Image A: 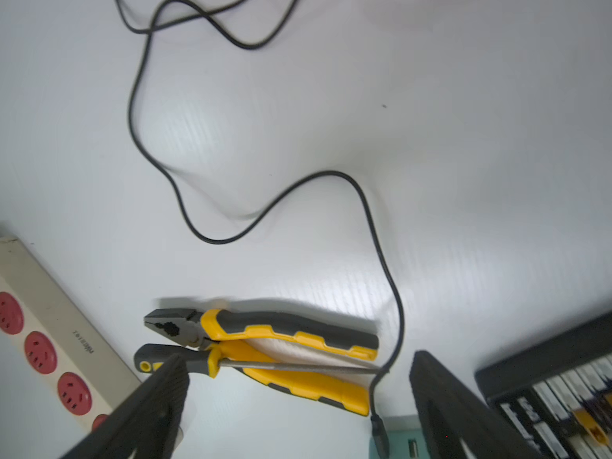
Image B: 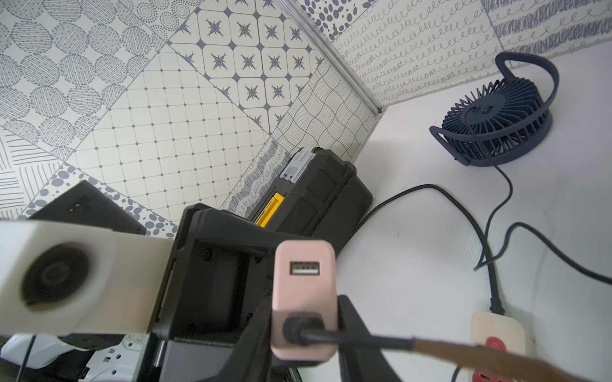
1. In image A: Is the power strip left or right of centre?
left
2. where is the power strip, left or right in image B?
right
